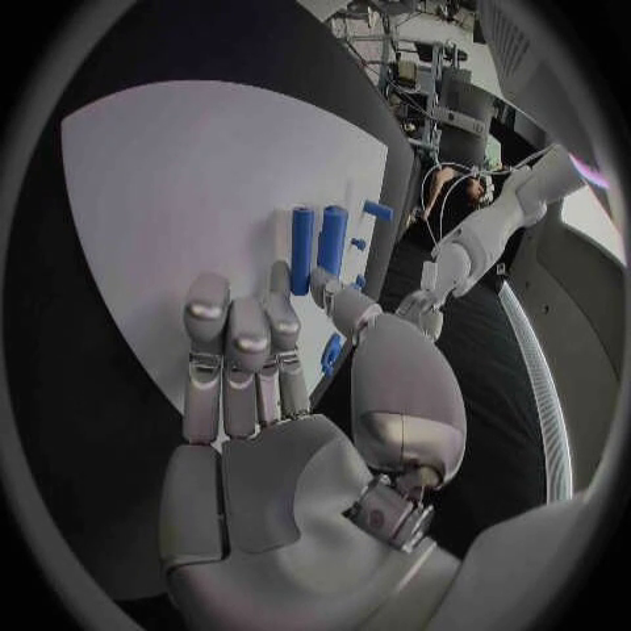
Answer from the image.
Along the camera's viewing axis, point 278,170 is 4.2 inches out.
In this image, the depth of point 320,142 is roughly 4.9 inches.
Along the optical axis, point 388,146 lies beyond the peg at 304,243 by 5.5 inches.
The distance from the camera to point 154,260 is 2.6 inches.
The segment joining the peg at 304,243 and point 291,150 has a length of 2.3 inches.
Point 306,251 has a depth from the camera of 4.9 inches.
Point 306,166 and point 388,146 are 10.0 inches apart.
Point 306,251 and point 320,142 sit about 3.3 inches from each other.
